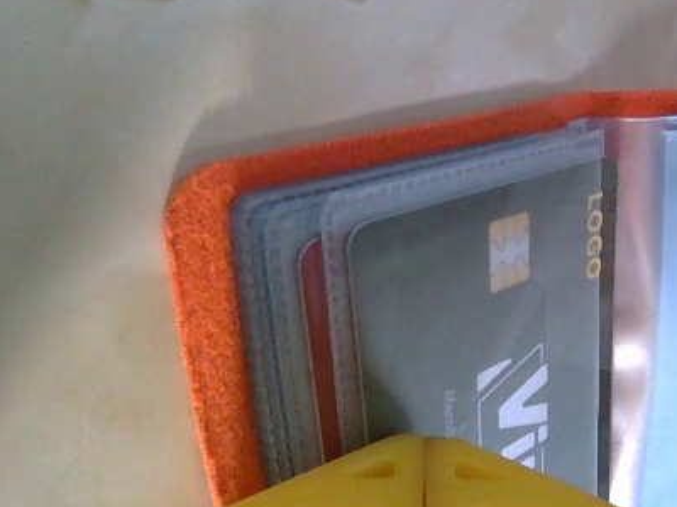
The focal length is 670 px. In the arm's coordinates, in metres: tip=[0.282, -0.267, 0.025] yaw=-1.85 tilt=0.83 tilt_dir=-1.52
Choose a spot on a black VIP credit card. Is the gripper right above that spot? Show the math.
Black VIP credit card: at (481, 291)
Going straight down, the gripper lands at: (371, 441)
Offset right in the image: about 0.011 m
Offset up in the image: about 0.024 m
Image right, in the arm's axes = (cos(yaw), sin(yaw)) = (cos(-1.85), sin(-1.85)) = (-0.276, -0.961)
Image up, in the arm's axes = (-sin(yaw), cos(yaw)) = (0.961, -0.276)
Move = offset right * image right + offset up * image up = 0.011 * (-0.276, -0.961) + 0.024 * (0.961, -0.276) = (0.020, -0.017) m
New position = tip + move = (0.282, -0.267) + (0.020, -0.017) = (0.302, -0.284) m
Length of the move = sqrt(0.020^2 + (-0.017)^2) = 0.026 m
Lined up (within 0.02 m)? 0.026 >= 0.02, so no
